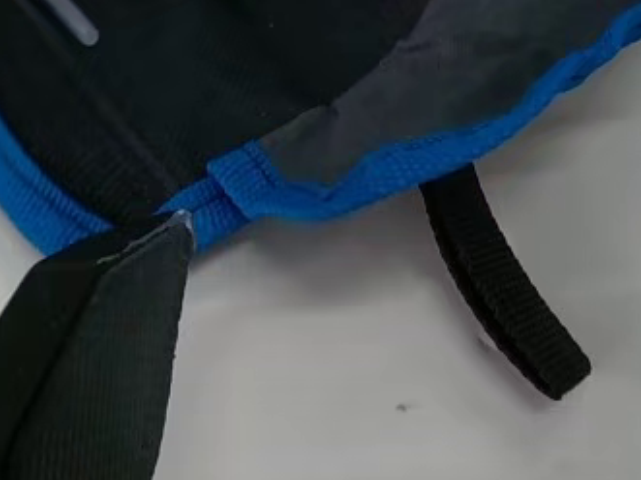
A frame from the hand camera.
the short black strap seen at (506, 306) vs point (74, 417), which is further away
short black strap seen at (506, 306)
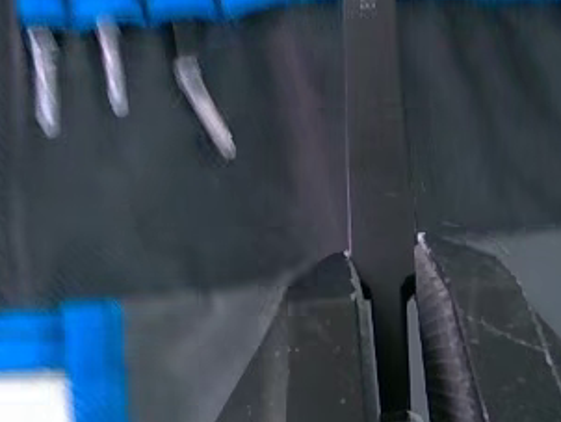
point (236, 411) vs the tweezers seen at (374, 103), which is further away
tweezers seen at (374, 103)
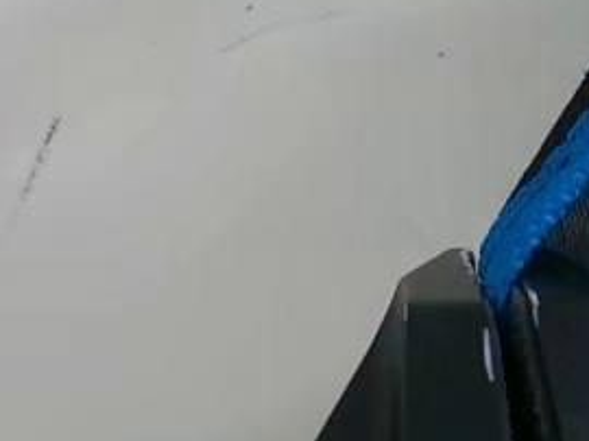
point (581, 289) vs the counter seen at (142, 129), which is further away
counter seen at (142, 129)
